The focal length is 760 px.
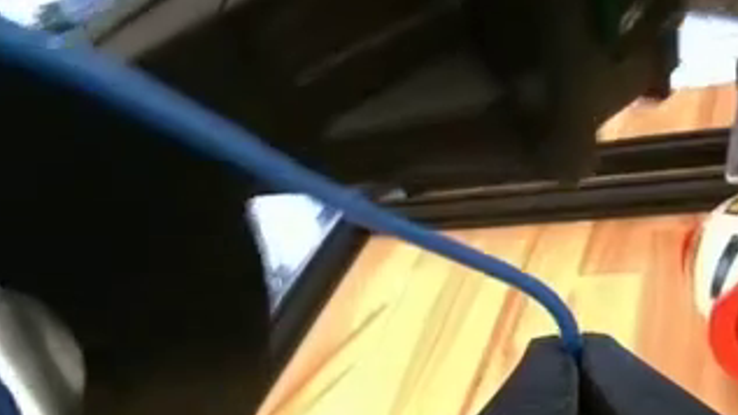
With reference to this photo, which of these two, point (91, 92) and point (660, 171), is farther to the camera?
point (660, 171)

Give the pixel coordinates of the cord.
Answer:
(206, 129)

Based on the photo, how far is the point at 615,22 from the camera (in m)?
0.106

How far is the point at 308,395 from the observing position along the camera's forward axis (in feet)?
1.567

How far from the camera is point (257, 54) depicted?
10.5 cm

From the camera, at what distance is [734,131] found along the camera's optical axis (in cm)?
48.5

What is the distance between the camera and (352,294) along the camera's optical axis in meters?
0.550

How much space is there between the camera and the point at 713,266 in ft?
1.017

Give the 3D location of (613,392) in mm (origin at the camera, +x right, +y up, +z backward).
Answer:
(27, -21, -80)

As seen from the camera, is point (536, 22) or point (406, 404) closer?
point (536, 22)

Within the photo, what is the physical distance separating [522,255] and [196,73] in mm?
425

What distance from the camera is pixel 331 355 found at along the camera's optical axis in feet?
1.639

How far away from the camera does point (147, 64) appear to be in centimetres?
10.1

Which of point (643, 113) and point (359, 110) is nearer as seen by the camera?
point (359, 110)

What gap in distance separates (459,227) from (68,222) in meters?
0.477

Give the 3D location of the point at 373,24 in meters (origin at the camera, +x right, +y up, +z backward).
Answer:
(0.001, 0.026, -0.111)

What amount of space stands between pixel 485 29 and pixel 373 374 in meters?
0.379
